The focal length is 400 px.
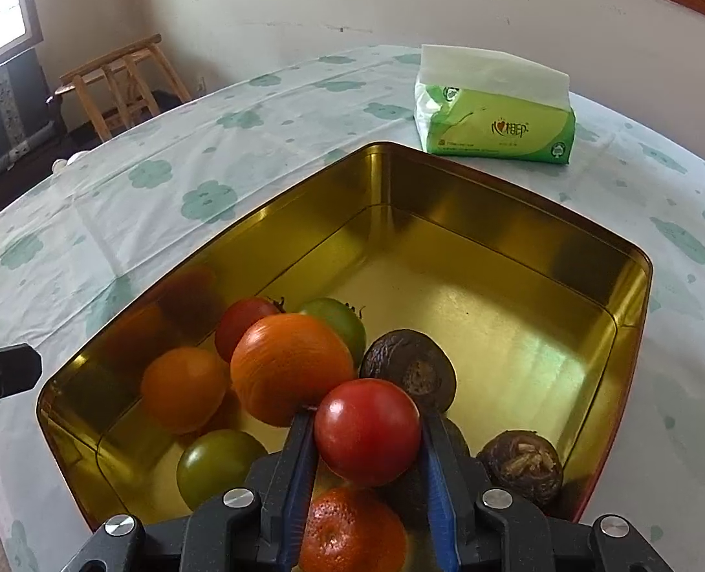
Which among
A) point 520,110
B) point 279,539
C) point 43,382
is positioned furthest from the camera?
point 520,110

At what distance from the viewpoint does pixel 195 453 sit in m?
0.123

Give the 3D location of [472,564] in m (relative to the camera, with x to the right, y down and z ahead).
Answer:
(0.022, 0.052, 0.059)

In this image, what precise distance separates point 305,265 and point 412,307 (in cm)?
6.7

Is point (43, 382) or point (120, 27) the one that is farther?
point (120, 27)

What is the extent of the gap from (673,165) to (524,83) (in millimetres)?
237

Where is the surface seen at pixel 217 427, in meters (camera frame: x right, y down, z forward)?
(-0.061, 0.062, 0.162)

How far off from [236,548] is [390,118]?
0.394 m

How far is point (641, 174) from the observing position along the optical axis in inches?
12.32

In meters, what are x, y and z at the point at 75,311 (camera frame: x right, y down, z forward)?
(-0.184, 0.013, 0.219)

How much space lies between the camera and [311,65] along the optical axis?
554 mm

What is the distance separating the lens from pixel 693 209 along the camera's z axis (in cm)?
27.6

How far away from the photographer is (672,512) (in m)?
0.114

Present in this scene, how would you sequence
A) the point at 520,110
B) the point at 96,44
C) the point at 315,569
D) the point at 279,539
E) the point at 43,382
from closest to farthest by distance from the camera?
1. the point at 279,539
2. the point at 315,569
3. the point at 43,382
4. the point at 520,110
5. the point at 96,44

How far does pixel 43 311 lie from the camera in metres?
0.221

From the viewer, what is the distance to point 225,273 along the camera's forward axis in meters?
0.188

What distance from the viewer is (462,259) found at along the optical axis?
0.746 feet

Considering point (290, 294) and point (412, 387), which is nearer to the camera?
point (412, 387)

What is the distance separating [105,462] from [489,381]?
0.186 metres

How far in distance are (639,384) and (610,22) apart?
0.716 meters

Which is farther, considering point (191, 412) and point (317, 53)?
point (317, 53)

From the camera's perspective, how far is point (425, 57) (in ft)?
0.945

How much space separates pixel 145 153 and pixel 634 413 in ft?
1.555
